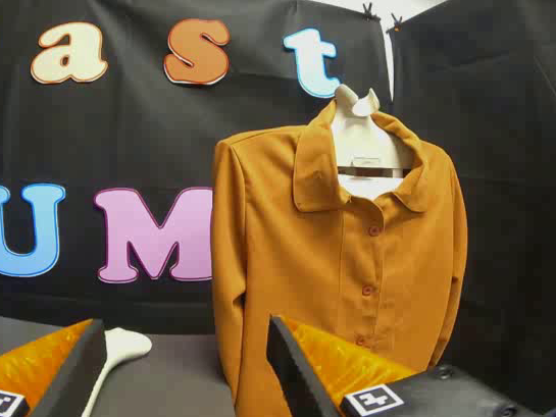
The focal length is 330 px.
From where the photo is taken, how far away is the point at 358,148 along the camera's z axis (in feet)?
1.583

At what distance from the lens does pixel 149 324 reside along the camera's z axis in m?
0.900

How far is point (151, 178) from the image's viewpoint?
0.875m

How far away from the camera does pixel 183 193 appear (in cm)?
91.1

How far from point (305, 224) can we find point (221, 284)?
0.142 m

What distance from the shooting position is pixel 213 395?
0.405 m

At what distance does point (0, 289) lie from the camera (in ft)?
2.300

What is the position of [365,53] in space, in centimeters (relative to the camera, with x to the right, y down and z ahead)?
(37.7, -66.1, 114.0)

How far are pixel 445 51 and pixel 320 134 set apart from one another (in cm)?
89.0

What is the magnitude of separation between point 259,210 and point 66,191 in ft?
2.111

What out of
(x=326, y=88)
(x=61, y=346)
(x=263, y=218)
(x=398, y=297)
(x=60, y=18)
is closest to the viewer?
(x=61, y=346)

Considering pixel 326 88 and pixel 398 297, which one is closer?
pixel 398 297

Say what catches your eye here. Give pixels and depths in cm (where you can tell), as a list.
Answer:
- pale hanger form (364, 139)
- garment steamer (122, 347): 45.7 cm
- orange button-front shirt (335, 262): 46.2 cm

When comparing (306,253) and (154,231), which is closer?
(306,253)

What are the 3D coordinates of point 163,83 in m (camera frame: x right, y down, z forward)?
(-0.320, -0.423, 0.872)

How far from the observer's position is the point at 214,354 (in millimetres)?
525

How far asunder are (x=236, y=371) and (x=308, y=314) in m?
0.137

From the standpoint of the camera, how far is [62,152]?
0.762 metres
